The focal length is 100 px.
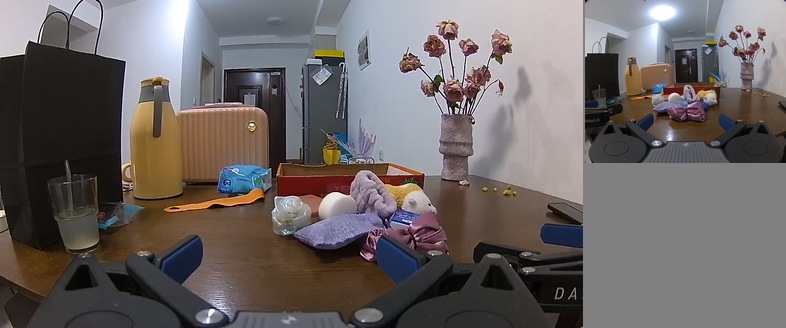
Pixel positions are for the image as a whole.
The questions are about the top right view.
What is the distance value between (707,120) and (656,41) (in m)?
3.217

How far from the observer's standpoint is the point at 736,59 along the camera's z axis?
155.0 centimetres

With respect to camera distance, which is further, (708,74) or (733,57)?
(708,74)

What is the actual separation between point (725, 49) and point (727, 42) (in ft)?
0.821

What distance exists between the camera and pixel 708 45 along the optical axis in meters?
3.311

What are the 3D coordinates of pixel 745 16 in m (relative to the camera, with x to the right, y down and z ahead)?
(0.762, -0.884, 0.906)

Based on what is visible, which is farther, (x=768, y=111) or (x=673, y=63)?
(x=673, y=63)

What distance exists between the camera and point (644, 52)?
305.7cm

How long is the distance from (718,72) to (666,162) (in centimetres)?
343.6

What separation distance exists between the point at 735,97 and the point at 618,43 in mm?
4378

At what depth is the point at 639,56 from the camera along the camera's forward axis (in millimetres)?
3091

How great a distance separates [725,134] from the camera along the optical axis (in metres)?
0.059

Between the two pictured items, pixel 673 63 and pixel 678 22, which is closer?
pixel 678 22

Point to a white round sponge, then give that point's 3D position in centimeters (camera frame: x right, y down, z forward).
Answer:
(674, 97), at (-4.8, 6.8, 42.9)

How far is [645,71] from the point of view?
864 mm

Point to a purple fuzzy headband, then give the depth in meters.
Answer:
(690, 94), 0.437 meters

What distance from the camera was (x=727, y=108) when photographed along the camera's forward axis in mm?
385

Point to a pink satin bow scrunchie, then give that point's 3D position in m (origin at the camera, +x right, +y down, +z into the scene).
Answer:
(687,112), at (0.007, 0.095, 0.299)

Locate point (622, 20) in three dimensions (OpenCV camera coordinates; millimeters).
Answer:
(-1941, -1992, 2201)

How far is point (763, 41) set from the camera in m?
0.674

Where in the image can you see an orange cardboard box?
(674,90)

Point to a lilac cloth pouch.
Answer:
(670, 105)
